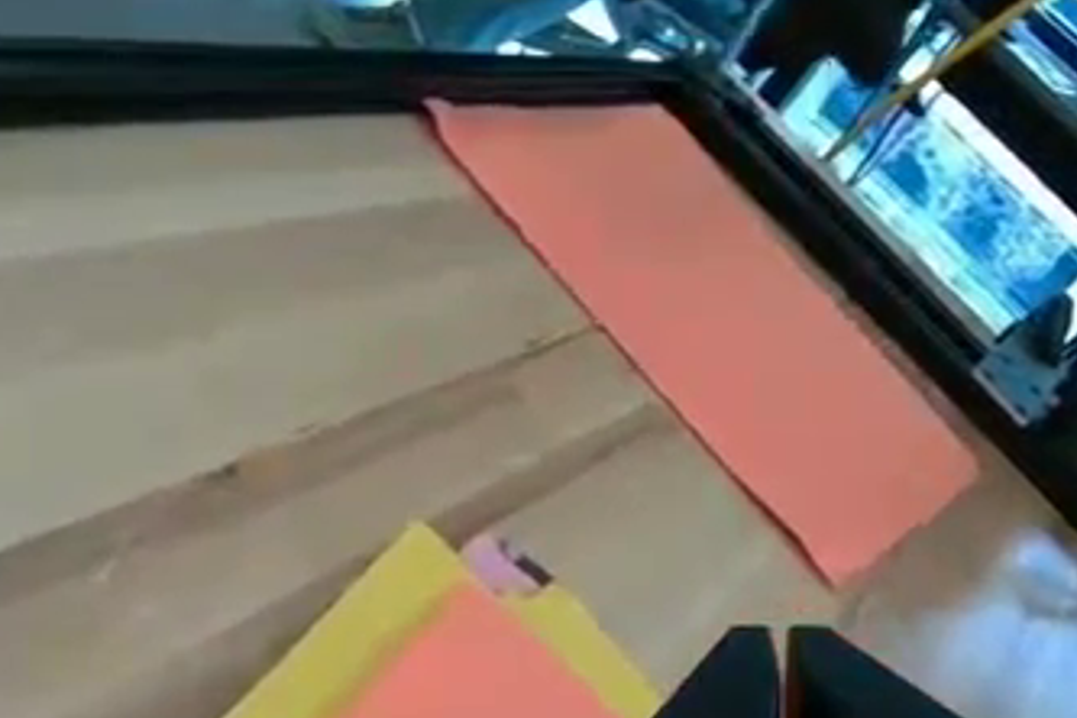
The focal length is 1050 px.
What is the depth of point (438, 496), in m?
0.370
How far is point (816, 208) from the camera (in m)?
0.783
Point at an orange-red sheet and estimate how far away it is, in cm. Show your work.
Position in the image: (674, 263)
Opposite edges: (541, 110), (909, 528)
Size in the image = √((909 − 541)² + (528 − 110)²) = 557 px
Real size ≈ 33.7 cm
Distance from the camera = focal length × real size ÷ size in the image = 1050 × 33.7 ÷ 557 = 63.5 cm
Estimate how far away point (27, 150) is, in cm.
35.2
